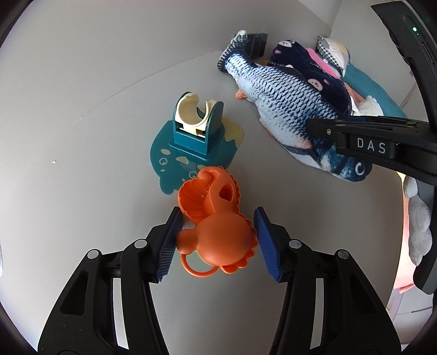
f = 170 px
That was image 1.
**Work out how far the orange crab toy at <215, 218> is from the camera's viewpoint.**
About 3.9 inches

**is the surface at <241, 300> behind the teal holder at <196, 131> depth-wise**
No

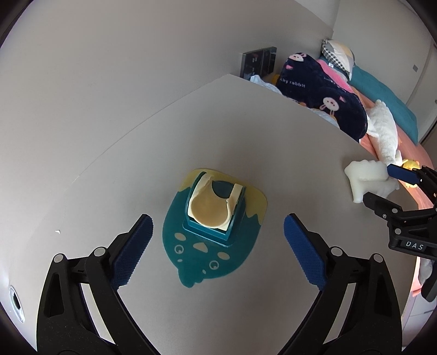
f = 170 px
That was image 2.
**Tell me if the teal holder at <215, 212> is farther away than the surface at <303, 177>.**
No

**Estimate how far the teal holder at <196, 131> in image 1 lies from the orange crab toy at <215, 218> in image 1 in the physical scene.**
About 2.8 inches

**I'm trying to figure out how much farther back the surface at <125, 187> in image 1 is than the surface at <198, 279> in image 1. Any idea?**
About 1.1 inches

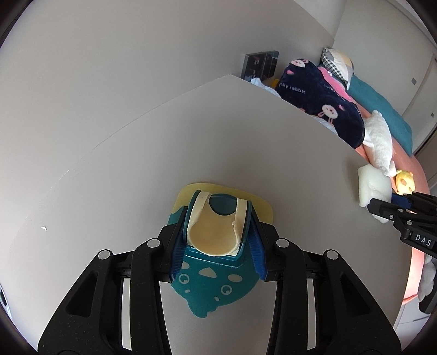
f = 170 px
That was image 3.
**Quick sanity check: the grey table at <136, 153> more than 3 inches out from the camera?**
Yes

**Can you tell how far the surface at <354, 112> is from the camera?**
About 13.0 inches

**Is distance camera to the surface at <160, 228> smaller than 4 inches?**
No

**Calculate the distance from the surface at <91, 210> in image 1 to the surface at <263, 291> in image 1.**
About 6.1 inches

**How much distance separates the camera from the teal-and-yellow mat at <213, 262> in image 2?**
About 4.7 inches

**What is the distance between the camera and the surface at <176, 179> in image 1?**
About 5.5 inches

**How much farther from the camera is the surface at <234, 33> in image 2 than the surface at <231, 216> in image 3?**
5.7 inches

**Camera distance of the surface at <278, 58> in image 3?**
About 15.8 inches

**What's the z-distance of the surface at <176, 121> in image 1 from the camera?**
About 5.2 inches

